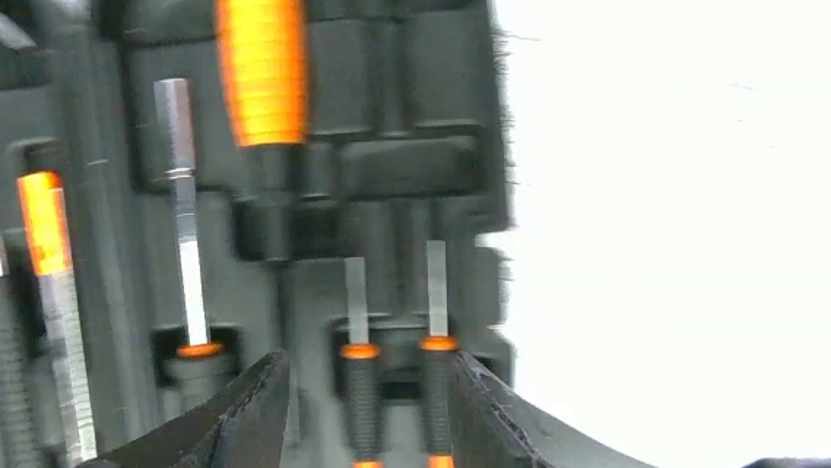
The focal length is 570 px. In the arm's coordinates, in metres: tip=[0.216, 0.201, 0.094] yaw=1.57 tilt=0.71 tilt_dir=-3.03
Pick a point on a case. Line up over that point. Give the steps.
Case: at (400, 167)
Spot straight below the gripper: (386, 315)
Error right in the image: about 0.005 m
Error up in the image: about 0.054 m
Image right, in the arm's axes = (cos(yaw), sin(yaw)) = (cos(1.57), sin(1.57)) = (0.001, 1.000)
Image up, in the arm's axes = (-sin(yaw), cos(yaw)) = (-1.000, 0.001)
Move = error right * image right + error up * image up = 0.005 * (0.001, 1.000) + 0.054 * (-1.000, 0.001) = (-0.054, 0.005) m
Target = tip + move = (0.216, 0.201) + (-0.054, 0.005) = (0.162, 0.206) m
Length of the move = sqrt((-0.054)^2 + 0.005^2) = 0.054 m
Already lined up (within 0.02 m)? 0.054 >= 0.02, so no
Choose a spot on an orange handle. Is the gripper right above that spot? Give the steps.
Orange handle: at (262, 21)
Spot straight below the gripper: (386, 315)
Error right in the image: about -0.042 m
Error up in the image: about 0.103 m
Image right, in the arm's axes = (cos(yaw), sin(yaw)) = (cos(1.57), sin(1.57)) = (0.001, 1.000)
Image up, in the arm's axes = (-sin(yaw), cos(yaw)) = (-1.000, 0.001)
Move = error right * image right + error up * image up = -0.042 * (0.001, 1.000) + 0.103 * (-1.000, 0.001) = (-0.103, -0.042) m
Target = tip + move = (0.216, 0.201) + (-0.103, -0.042) = (0.113, 0.159) m
Length of the move = sqrt((-0.103)^2 + (-0.042)^2) = 0.111 m
Lined up (within 0.02 m)? 0.111 >= 0.02, so no
